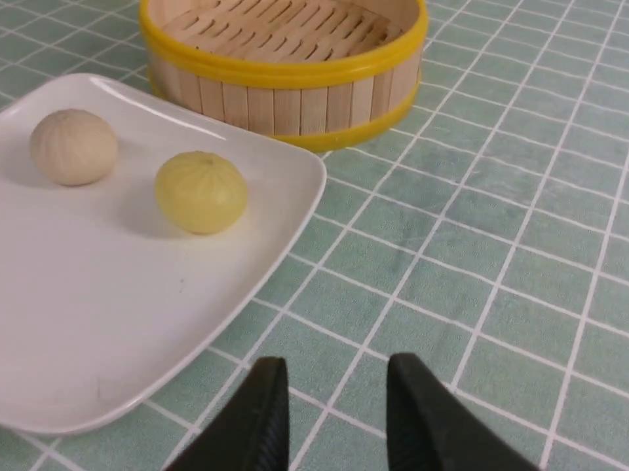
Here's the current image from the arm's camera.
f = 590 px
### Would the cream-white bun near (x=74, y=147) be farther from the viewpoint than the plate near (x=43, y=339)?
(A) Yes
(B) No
A

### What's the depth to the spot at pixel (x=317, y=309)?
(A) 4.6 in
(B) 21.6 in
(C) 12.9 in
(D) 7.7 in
C

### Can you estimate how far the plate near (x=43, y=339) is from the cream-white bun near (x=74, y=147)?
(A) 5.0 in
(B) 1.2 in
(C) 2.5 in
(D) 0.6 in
A

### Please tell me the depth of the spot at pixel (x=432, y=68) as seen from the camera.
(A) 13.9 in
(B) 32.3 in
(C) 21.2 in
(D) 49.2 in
C

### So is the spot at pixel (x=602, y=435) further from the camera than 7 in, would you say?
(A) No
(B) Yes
B

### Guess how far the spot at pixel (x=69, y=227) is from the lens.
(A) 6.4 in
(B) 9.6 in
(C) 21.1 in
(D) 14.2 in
D

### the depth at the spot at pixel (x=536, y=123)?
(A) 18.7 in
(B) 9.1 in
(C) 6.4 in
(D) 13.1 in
A

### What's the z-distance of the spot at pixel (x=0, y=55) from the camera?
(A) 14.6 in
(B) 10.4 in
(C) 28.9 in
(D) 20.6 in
D

